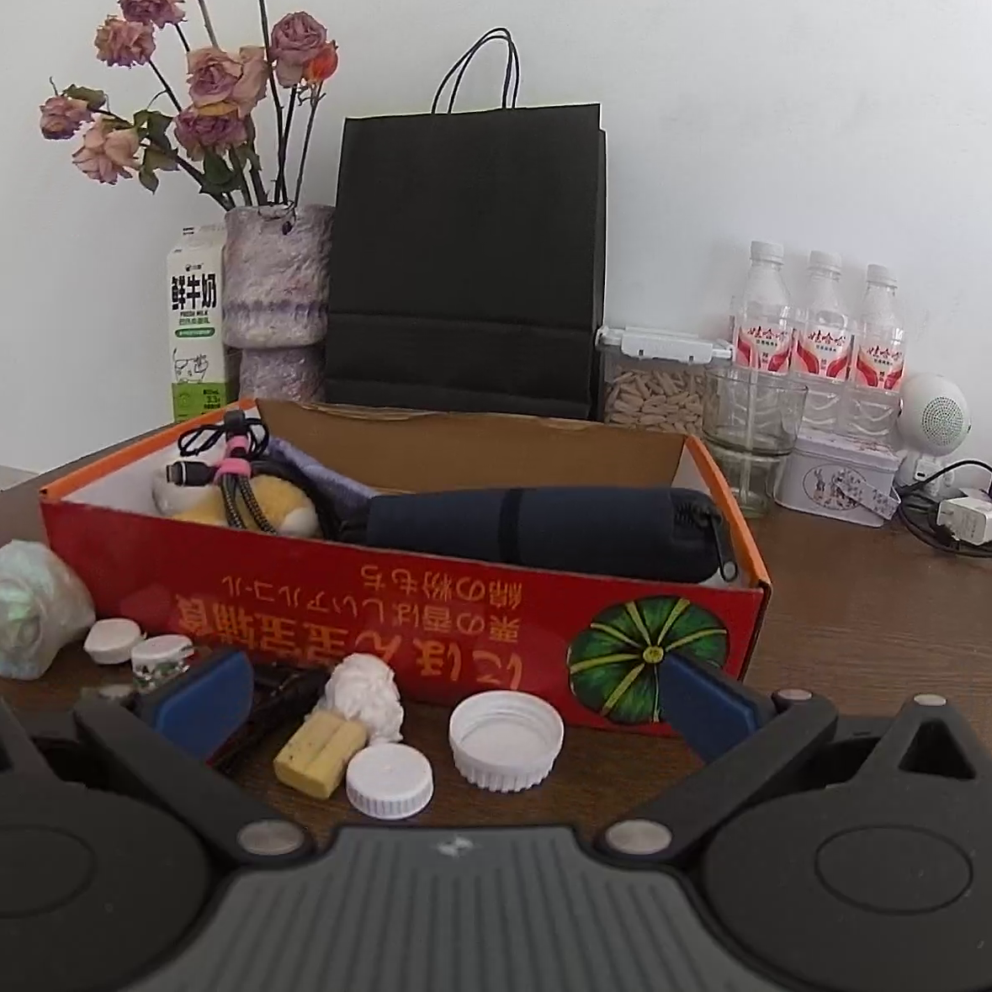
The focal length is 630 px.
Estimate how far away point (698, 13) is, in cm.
46.3
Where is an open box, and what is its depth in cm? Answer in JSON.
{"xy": [406, 597], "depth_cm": 22.8}
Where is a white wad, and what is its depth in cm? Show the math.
Position in the image: (368, 698)
Opposite edges: (333, 671), (403, 718)
Span in pixels = √((403 − 333)² + (718 − 671)²) = 84 px
Actual span ≈ 3.2 cm
Distance = focal length × actual span ÷ span in pixels = 630 × 3.2 ÷ 84 = 24.0 cm
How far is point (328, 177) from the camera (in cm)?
64.3
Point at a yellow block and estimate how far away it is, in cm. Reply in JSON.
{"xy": [322, 749], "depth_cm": 20.6}
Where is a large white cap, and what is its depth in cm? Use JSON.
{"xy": [507, 740], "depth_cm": 21.1}
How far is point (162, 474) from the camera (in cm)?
33.4
